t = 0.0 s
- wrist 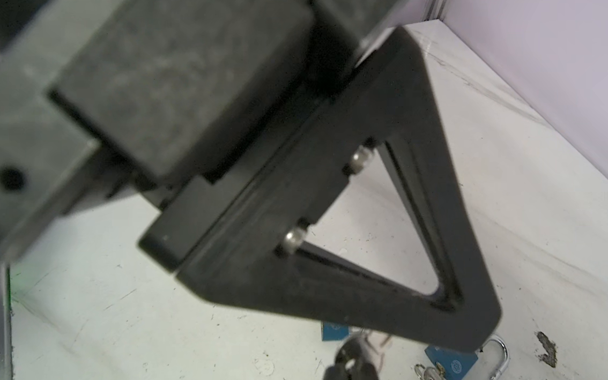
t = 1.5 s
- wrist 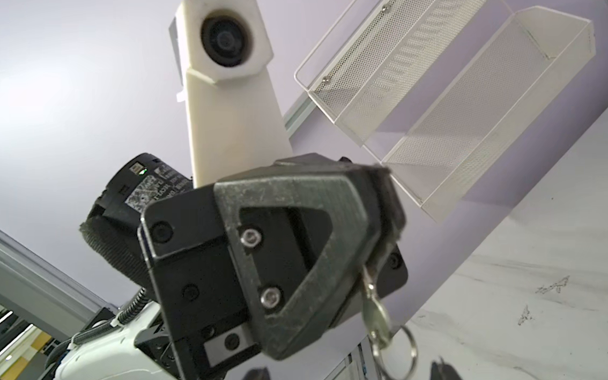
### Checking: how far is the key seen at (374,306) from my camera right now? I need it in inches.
3.9

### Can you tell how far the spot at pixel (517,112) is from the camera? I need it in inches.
18.2

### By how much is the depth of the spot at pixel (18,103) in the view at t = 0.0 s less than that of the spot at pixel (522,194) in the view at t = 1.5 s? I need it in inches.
23.7

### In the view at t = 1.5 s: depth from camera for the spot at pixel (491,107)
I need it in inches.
22.4

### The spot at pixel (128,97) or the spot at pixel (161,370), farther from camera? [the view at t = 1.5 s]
spot at pixel (128,97)

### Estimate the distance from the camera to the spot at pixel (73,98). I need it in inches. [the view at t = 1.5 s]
24.2

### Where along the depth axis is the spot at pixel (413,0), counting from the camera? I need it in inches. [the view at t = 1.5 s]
21.4

